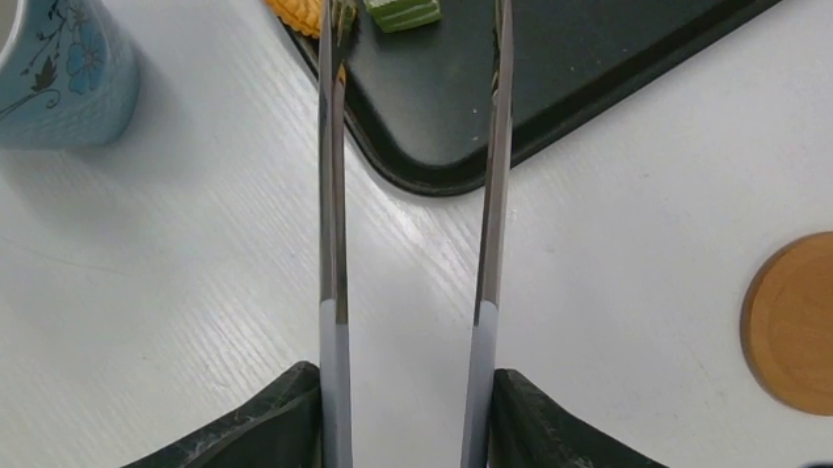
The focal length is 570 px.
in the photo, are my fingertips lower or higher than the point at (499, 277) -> In the photo, the fingertips appear lower than the point at (499, 277).
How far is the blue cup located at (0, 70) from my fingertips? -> 142 mm away.
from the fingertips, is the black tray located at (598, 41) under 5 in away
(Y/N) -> N
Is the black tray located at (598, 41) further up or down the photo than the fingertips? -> The black tray located at (598, 41) is further up in the photo.
